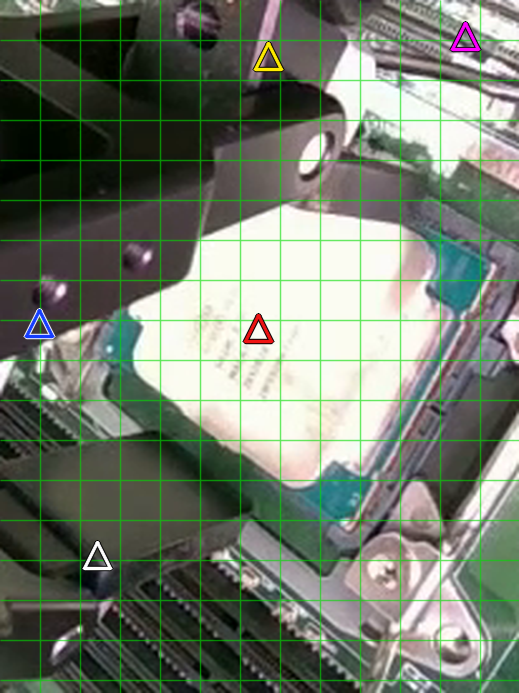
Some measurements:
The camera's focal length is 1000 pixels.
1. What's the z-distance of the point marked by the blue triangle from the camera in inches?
3.1 inches.
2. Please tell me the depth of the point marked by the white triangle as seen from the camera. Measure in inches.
4.8 inches.
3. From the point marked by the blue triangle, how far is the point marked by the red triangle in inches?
3.0 inches.
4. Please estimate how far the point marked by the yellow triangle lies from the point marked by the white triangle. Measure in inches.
2.5 inches.
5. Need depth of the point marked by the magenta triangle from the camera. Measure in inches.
5.7 inches.
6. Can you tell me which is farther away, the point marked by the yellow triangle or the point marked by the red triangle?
The point marked by the red triangle.
